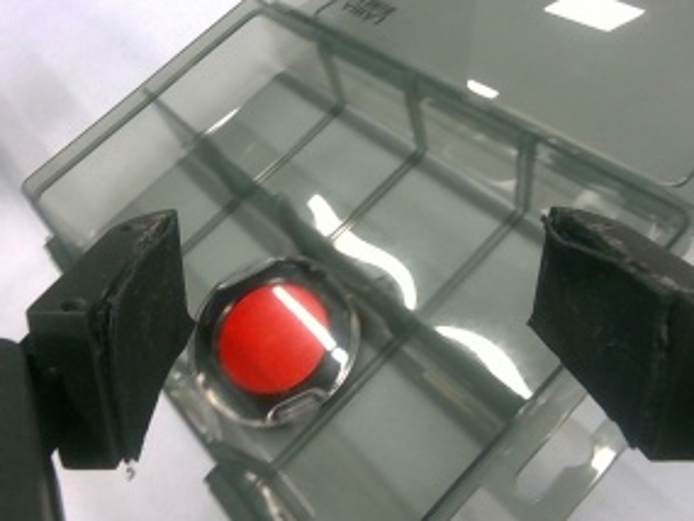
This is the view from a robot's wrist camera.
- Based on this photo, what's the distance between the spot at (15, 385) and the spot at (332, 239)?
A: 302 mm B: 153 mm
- B
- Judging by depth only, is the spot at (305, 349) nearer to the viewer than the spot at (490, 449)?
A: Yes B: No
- B
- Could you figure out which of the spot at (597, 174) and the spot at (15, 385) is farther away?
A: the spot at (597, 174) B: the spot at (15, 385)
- A
